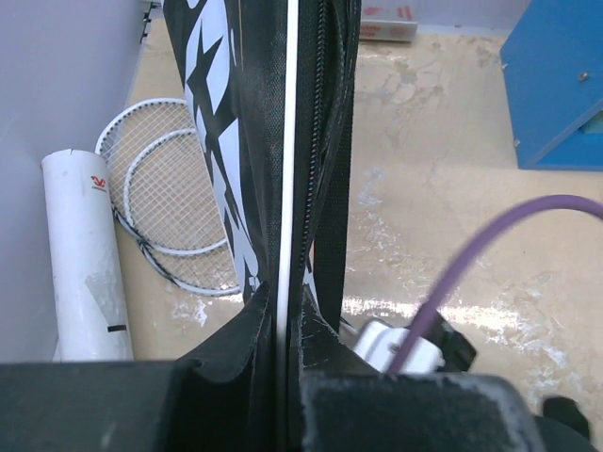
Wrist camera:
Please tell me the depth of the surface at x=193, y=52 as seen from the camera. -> 20.7 cm
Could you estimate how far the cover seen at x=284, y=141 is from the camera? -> 11.1 cm
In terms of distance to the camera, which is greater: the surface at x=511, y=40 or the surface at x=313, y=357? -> The surface at x=511, y=40
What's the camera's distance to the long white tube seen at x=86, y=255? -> 40.0 cm
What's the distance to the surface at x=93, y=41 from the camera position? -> 48.9 cm
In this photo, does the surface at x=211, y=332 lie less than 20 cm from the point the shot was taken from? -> No
